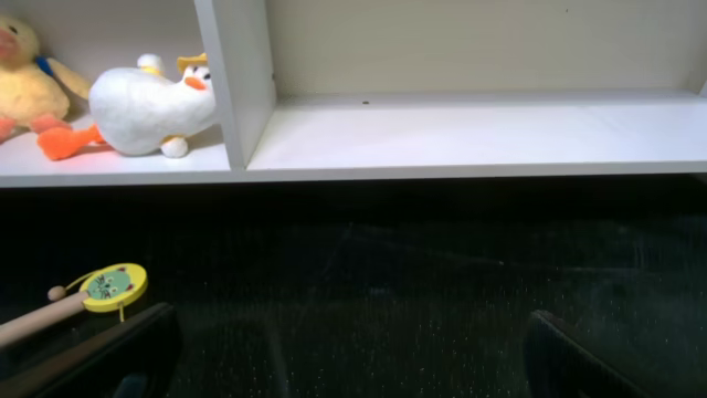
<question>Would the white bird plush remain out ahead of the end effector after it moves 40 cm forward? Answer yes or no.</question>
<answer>No</answer>
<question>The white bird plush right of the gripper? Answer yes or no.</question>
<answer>No</answer>
